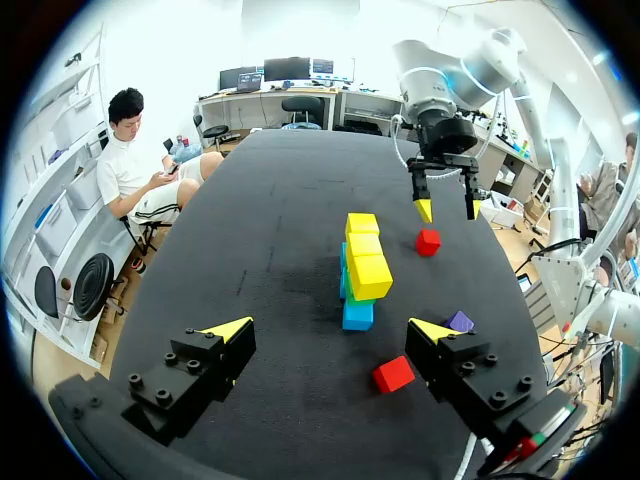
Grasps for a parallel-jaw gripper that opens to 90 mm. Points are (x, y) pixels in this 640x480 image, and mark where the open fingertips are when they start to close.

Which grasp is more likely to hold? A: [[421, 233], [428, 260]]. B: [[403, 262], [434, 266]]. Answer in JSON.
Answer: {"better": "A", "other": "misses"}

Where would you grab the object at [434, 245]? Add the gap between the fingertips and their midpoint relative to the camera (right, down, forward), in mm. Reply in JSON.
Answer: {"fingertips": [[409, 232], [440, 261]], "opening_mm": 73, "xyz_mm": [157, 4, 323]}

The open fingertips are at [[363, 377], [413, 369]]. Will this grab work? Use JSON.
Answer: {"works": true}

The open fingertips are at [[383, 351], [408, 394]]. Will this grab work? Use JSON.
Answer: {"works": true}

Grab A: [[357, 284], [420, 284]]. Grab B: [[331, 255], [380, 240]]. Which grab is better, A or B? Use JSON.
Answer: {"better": "B", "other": "finger_hits_object"}

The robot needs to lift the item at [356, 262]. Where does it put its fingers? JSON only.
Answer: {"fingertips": [[327, 260], [391, 268]]}

